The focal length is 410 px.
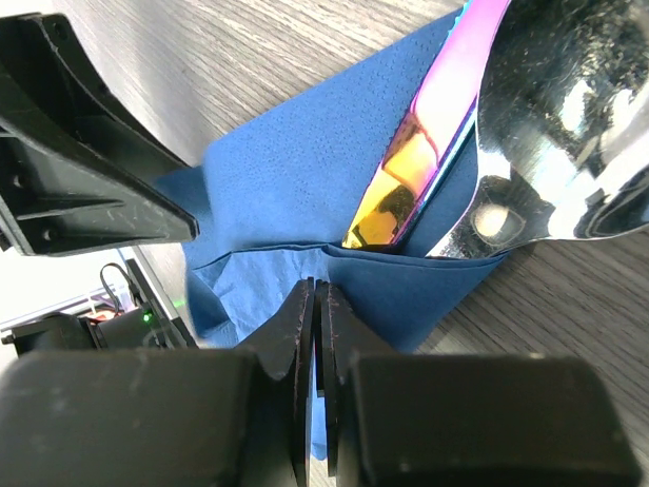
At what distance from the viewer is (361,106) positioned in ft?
0.388

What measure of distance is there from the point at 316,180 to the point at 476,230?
68mm

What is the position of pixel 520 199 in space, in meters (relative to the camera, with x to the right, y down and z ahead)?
(0.039, -0.009, 0.081)

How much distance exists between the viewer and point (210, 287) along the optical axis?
23.4cm

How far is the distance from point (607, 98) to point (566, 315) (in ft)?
0.161

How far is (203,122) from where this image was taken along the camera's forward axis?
218 mm

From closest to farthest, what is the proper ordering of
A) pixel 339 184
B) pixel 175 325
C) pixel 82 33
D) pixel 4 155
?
pixel 339 184 → pixel 4 155 → pixel 82 33 → pixel 175 325

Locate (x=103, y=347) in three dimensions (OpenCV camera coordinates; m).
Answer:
(-0.244, 0.115, 0.454)

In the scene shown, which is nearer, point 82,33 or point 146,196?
point 146,196

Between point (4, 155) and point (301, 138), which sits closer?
point (301, 138)

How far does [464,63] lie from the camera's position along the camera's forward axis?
0.085m

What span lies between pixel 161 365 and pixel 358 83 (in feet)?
0.335

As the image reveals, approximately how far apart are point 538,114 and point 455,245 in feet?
0.121

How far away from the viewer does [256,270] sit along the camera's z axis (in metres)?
0.194

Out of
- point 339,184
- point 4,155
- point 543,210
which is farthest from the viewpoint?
point 4,155

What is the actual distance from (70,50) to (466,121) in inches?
8.07

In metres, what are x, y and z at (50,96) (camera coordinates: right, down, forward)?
(-0.131, -0.070, 0.196)

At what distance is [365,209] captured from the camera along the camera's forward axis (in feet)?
0.415

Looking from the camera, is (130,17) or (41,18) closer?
(41,18)

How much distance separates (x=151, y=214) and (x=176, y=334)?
0.307 m

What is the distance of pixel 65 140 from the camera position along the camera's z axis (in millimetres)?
179

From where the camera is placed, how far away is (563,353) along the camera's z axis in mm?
95

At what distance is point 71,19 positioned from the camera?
0.390m
